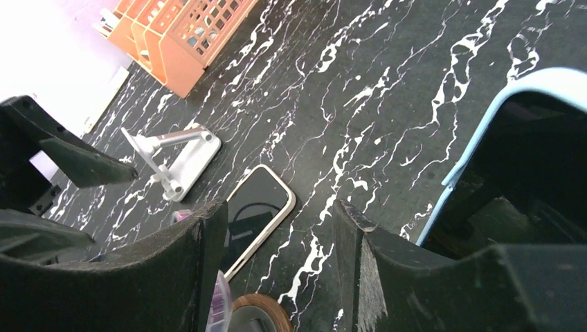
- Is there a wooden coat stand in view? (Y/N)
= N.
- Do you see a white phone anywhere? (Y/N)
= Y.
- Give the pixel coordinates of the white folding stand.
= (194, 158)
